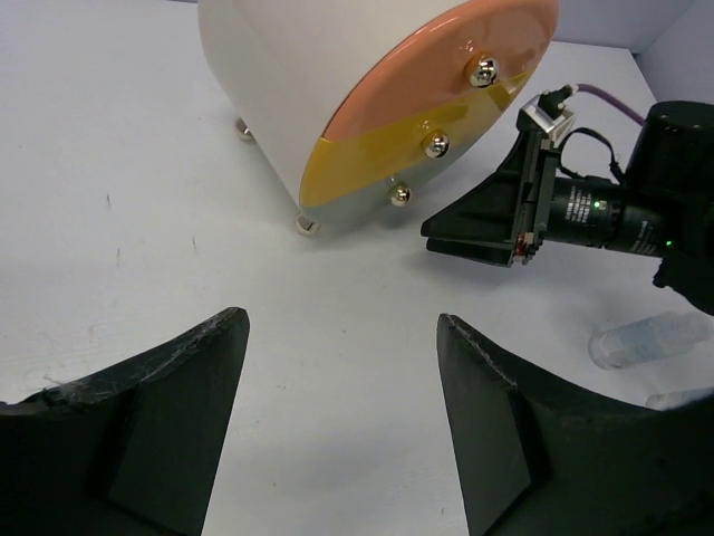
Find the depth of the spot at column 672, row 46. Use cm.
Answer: 71.8 cm
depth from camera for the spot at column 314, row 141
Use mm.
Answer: 281 mm
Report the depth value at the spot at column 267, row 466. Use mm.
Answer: 354 mm
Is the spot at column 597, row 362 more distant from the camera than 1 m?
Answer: no
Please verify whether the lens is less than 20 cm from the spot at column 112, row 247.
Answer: no
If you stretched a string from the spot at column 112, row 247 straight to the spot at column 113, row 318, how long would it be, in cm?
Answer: 6.6 cm
